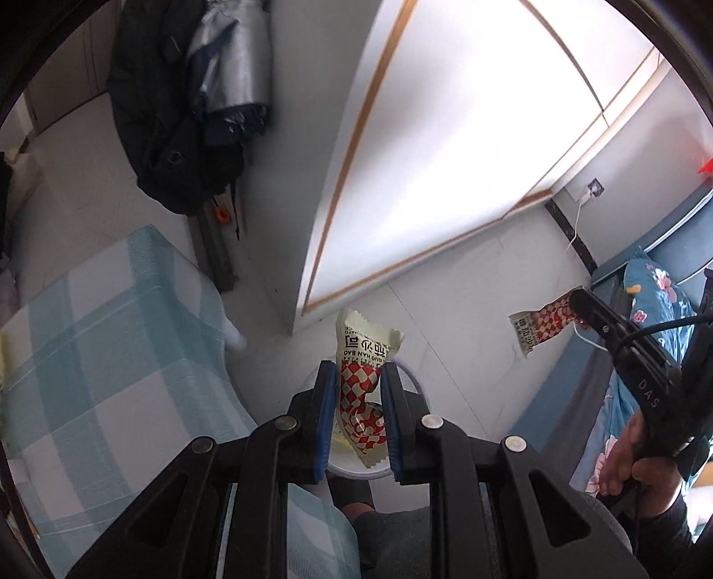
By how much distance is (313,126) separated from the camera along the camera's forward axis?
192mm

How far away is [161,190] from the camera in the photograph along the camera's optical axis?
27.8 cm

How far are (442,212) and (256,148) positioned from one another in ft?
1.09

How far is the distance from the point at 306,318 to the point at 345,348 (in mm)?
471

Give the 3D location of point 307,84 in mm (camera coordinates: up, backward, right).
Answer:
(177, -167, -39)

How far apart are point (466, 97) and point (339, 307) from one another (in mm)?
513

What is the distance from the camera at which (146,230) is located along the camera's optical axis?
186 millimetres

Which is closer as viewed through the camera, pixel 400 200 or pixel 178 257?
pixel 178 257

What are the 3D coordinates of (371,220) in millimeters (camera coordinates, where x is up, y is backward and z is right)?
(107, -343, 20)

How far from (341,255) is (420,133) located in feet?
0.69

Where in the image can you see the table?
[112,356]

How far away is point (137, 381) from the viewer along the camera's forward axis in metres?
0.14

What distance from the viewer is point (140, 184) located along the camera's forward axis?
0.27 m

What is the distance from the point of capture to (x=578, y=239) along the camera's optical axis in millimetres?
1149

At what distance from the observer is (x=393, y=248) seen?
493 millimetres

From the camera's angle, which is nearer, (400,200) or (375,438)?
(375,438)

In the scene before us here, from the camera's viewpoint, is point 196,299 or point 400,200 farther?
point 400,200

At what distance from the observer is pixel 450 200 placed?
42.9 cm
